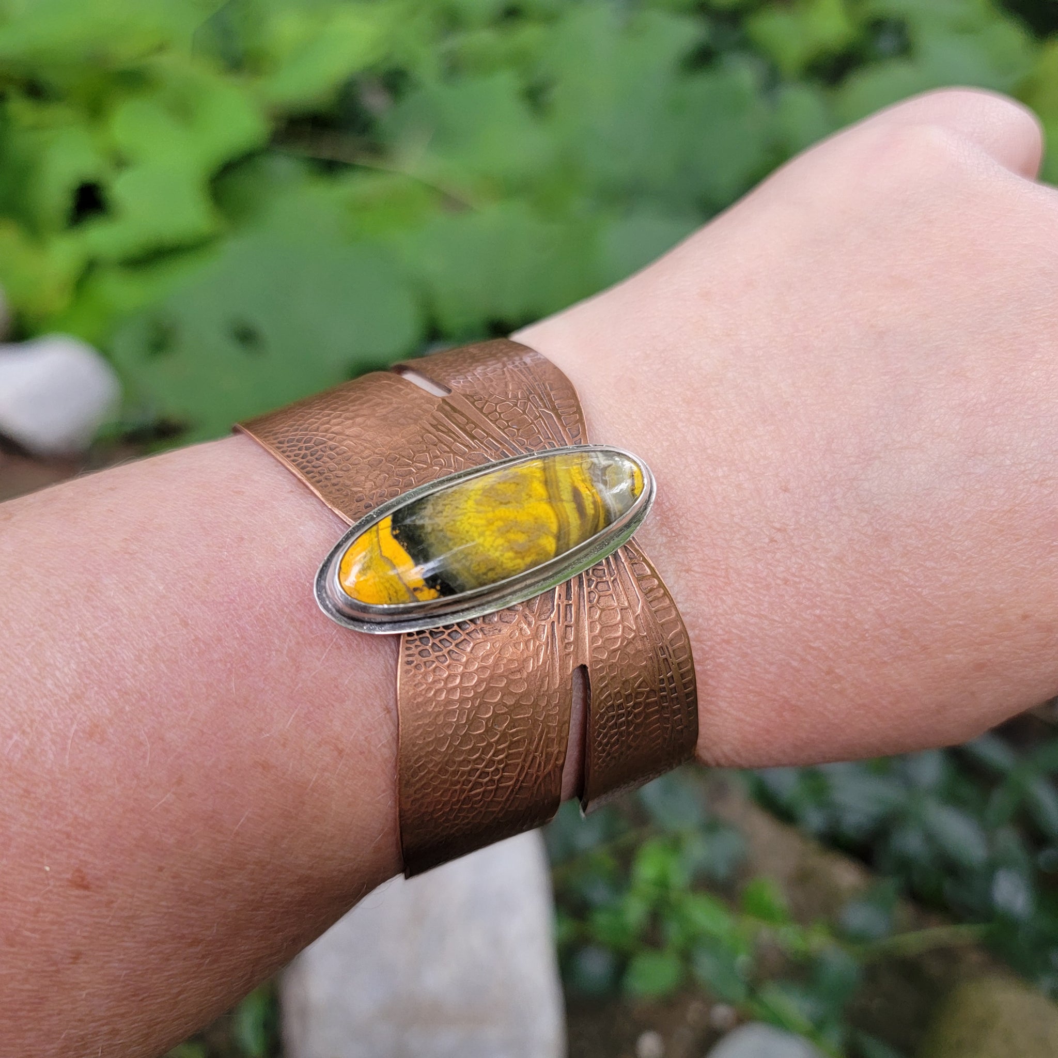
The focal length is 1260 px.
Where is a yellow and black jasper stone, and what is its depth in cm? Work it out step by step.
Pixel: (489, 527)
Edges: (339, 582), (641, 472)
Span in the image = √((641 − 339)² + (582 − 472)²) = 321 px
Actual span ≈ 4.1 cm
Distance from the camera = focal length × actual span ÷ span in the image = 1260 × 4.1 ÷ 321 = 16.1 cm
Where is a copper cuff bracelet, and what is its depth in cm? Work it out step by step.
Pixel: (492, 589)
Edges: (407, 365), (585, 809)
Span in the image = √((585 − 407)² + (809 − 365)²) = 478 px
Actual span ≈ 6.2 cm
Distance from the camera = focal length × actual span ÷ span in the image = 1260 × 6.2 ÷ 478 = 16.3 cm
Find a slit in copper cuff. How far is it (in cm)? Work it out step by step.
Pixel: (580, 726)
Edges: (577, 798), (582, 665)
Span in the image = √((582 − 577)² + (798 − 665)²) = 133 px
Actual span ≈ 1.8 cm
Distance from the camera = focal length × actual span ÷ span in the image = 1260 × 1.8 ÷ 133 = 17.1 cm
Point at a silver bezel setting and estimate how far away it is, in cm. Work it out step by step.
Pixel: (487, 593)
Edges: (322, 609), (652, 501)
Span in the image = √((652 − 322)² + (609 − 501)²) = 347 px
Actual span ≈ 4.4 cm
Distance from the camera = focal length × actual span ÷ span in the image = 1260 × 4.4 ÷ 347 = 16.0 cm
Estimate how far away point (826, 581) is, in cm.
17.4
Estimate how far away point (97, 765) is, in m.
0.15
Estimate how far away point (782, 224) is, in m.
0.20
